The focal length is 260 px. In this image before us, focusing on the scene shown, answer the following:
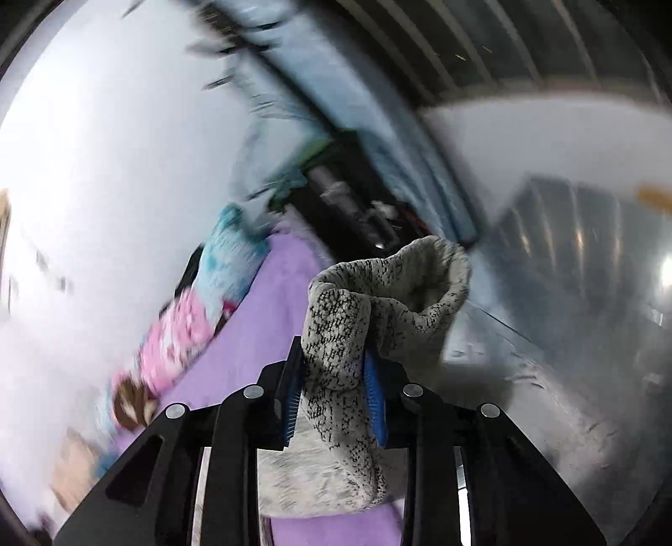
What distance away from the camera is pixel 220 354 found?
0.735 m

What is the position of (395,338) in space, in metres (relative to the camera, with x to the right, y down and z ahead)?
(0.030, 0.028, 0.124)

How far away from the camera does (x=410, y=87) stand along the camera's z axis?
0.554 meters

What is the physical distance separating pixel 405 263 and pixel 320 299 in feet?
0.192

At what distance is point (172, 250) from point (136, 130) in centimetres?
71.0

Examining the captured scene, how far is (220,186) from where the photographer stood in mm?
1180

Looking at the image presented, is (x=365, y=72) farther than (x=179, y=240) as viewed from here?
No

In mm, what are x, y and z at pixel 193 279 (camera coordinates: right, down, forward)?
(-650, -14, 1071)

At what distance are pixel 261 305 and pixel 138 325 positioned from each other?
116.8 centimetres

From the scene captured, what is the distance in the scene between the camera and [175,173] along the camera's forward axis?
1054 mm

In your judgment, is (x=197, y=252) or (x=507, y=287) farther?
(x=197, y=252)

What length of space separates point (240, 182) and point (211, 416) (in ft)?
4.429

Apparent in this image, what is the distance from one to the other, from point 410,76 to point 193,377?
46.61 inches

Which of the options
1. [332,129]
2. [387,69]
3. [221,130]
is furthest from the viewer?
[221,130]

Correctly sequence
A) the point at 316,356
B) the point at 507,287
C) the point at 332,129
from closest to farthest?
the point at 316,356, the point at 507,287, the point at 332,129

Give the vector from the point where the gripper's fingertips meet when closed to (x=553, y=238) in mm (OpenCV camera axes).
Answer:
(249, -86, 85)

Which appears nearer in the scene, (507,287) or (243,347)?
(507,287)

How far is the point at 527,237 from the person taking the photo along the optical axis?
24.3 cm

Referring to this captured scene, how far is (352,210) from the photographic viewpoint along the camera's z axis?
2.636 feet

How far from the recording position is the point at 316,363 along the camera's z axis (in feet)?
0.355

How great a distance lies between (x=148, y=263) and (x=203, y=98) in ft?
3.066

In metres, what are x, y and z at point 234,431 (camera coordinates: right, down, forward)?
(-0.028, 0.042, 0.061)

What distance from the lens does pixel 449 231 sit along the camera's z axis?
0.775 meters

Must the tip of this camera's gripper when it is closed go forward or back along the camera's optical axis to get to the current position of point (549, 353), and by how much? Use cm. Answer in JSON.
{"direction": "forward", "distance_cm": 3.2}

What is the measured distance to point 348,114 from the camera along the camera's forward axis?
638 millimetres

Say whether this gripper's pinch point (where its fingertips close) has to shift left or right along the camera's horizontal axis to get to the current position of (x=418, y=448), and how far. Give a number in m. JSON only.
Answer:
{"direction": "right", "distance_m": 0.021}

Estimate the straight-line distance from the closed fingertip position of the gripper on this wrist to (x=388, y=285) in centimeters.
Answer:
4.6
